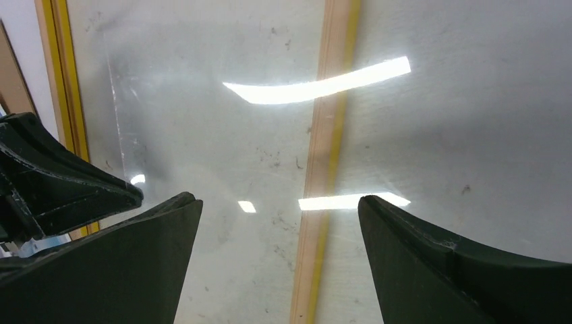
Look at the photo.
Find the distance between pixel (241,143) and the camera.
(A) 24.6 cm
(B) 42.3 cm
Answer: A
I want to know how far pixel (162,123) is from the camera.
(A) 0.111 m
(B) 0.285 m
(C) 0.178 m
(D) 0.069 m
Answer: B
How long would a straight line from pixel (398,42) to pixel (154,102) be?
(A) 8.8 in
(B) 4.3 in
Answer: A
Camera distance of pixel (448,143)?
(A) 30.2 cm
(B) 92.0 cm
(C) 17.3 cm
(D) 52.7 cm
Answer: C
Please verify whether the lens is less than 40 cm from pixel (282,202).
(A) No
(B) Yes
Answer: B
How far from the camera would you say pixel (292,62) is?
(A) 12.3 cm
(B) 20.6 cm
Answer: B
